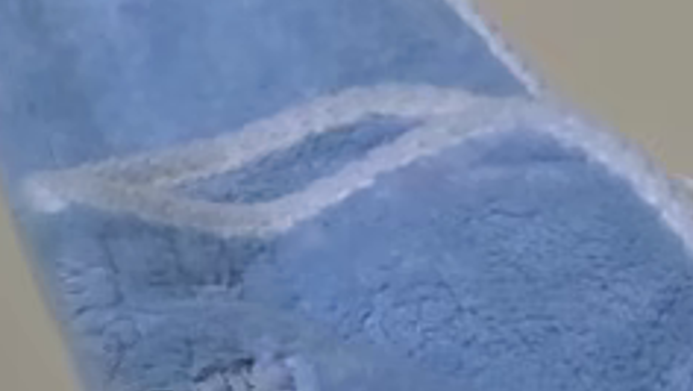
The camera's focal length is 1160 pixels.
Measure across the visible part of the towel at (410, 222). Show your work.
True size ~ 12.6 cm
Endpoints: (84, 375), (603, 133)
Size in the image = sqrt((603 - 84)**2 + (375 - 133)**2) = 573 px
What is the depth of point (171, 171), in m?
0.264
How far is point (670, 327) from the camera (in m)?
0.240
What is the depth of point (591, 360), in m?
0.239
